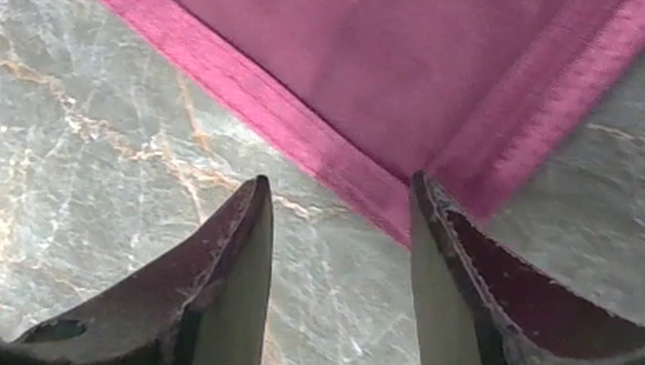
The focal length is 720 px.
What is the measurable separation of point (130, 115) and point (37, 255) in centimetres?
5.7

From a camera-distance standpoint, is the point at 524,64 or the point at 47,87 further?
the point at 47,87

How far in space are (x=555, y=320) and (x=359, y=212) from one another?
90 mm

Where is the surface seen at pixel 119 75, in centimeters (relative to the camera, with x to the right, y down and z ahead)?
(-5.1, -2.7, 18.2)

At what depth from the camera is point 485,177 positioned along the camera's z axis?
151 millimetres

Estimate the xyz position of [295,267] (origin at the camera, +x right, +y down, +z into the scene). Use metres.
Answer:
(-0.006, 0.020, 0.178)

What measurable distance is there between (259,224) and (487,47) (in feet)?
0.194

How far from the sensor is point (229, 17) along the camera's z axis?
165 mm

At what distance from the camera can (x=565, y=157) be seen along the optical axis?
0.475 ft

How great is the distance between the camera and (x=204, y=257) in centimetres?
10.2

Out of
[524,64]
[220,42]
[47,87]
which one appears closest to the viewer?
[524,64]

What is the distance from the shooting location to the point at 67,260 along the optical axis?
207 mm

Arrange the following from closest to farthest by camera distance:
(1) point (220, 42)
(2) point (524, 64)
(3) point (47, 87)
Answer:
(2) point (524, 64) < (1) point (220, 42) < (3) point (47, 87)

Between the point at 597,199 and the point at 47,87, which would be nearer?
the point at 597,199

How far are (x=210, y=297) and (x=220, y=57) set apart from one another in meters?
0.092

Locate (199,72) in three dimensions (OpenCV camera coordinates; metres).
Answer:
(-0.029, -0.027, 0.172)

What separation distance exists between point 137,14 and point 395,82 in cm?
6.7

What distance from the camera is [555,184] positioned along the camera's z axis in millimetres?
147

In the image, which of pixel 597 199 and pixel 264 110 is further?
pixel 264 110

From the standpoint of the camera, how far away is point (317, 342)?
0.182m

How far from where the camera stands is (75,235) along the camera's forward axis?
20.3cm

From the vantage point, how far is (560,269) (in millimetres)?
152

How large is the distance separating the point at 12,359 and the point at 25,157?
173 millimetres
